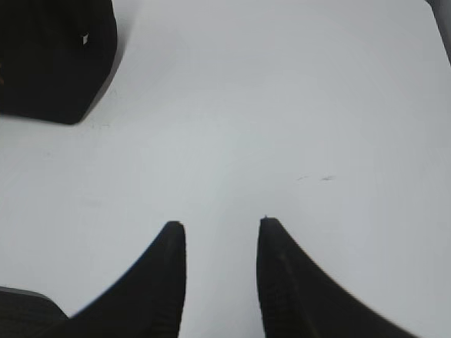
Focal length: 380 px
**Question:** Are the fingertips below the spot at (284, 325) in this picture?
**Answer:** No.

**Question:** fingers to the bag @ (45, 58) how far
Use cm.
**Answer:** 33.3cm away.

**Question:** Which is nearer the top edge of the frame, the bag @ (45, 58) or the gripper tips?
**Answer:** The bag @ (45, 58) is nearer the top of the frame than the gripper tips.

